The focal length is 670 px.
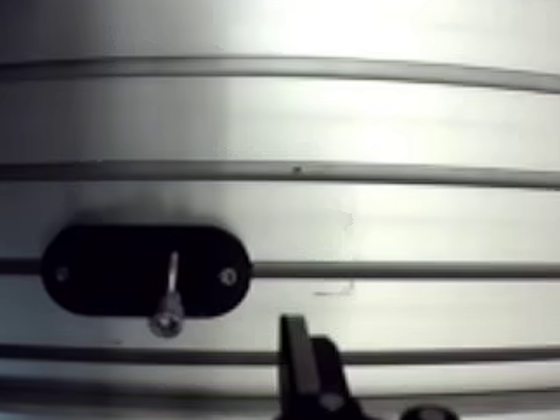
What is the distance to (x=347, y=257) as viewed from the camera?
0.331 metres

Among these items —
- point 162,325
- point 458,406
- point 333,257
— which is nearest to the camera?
point 162,325

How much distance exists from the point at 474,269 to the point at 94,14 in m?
0.228

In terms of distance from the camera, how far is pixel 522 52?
307mm

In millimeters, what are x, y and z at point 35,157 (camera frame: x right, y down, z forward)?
(-118, -27, 308)

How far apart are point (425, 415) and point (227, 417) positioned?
242 mm

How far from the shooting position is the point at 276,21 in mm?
298

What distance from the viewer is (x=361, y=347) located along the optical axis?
1.136 feet

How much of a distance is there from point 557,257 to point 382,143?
0.118 m

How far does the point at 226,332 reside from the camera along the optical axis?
1.114 ft

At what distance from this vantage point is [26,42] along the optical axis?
293 millimetres

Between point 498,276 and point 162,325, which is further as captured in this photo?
point 498,276

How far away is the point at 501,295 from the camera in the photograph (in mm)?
342

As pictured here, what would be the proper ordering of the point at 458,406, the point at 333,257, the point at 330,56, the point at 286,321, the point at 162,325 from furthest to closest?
the point at 458,406, the point at 333,257, the point at 330,56, the point at 162,325, the point at 286,321

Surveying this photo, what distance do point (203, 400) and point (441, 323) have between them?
0.134 meters

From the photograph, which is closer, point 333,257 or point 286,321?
point 286,321

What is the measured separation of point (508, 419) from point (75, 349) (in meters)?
0.245

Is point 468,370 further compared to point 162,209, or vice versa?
point 468,370

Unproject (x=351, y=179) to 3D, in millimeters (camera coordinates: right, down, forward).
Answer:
(35, -15, 324)

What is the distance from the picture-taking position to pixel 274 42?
0.300 meters

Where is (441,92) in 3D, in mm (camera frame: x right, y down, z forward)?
(78, -57, 311)

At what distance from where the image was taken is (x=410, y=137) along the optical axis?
316 millimetres

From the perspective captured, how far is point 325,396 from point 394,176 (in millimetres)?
210
